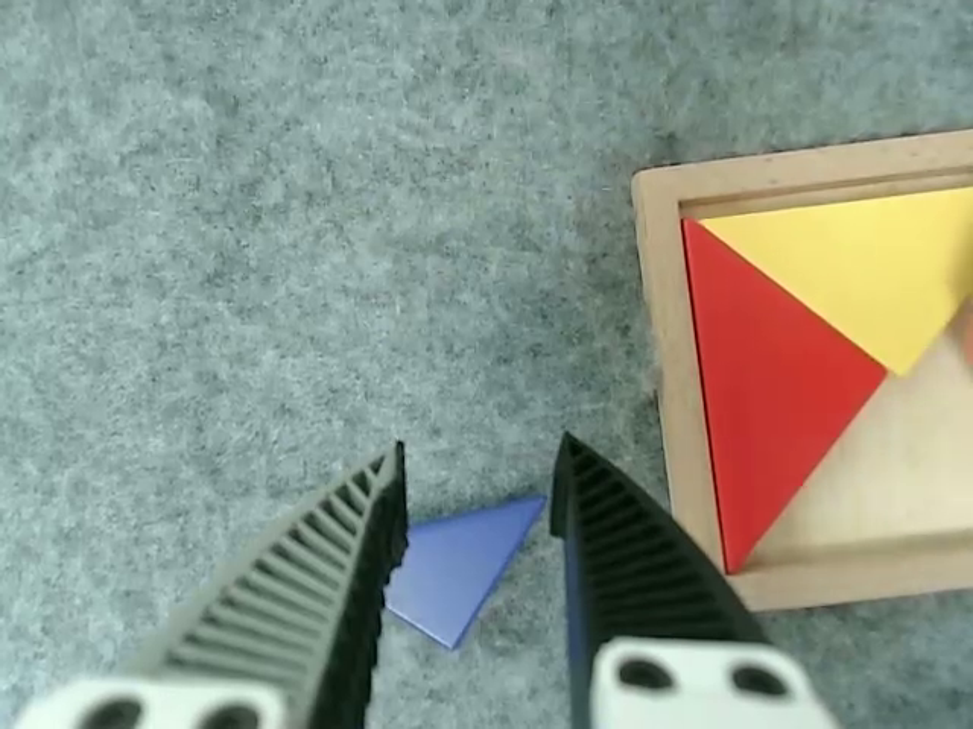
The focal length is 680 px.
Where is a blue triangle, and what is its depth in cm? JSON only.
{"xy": [458, 565], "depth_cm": 17.4}
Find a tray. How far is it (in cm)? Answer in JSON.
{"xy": [663, 351], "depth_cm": 18.1}
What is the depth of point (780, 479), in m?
0.18
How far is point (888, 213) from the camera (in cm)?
17.4
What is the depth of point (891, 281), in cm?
17.5
